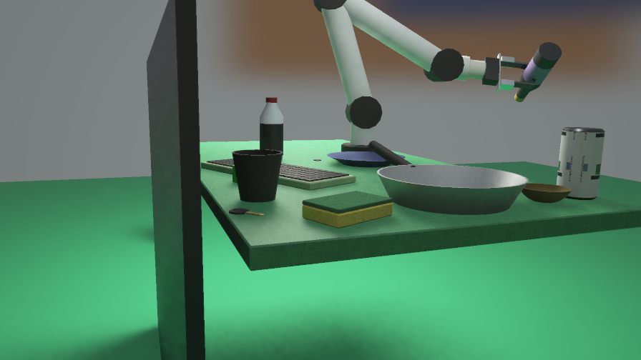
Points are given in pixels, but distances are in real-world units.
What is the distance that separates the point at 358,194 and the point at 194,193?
0.285 meters

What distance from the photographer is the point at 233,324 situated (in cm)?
180.8

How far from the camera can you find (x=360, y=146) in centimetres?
133.8

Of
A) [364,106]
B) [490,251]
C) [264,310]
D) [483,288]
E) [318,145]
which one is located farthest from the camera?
[490,251]

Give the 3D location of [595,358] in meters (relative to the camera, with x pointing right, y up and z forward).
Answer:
(0.924, -0.600, 1.616)

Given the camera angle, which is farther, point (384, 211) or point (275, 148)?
point (275, 148)

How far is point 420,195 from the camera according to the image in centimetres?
71.2

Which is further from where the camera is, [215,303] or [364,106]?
[215,303]

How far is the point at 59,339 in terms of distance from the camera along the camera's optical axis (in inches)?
66.00

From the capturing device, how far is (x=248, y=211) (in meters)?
0.696

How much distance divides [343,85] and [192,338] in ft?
3.137

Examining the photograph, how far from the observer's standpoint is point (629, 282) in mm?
2299

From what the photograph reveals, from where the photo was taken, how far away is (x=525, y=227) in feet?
2.248

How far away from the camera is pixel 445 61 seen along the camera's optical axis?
1.364 meters

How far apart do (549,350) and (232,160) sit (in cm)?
129.6

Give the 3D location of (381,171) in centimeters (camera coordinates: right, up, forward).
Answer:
(10.6, 1.4, 83.5)

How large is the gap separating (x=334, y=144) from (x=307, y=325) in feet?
2.259
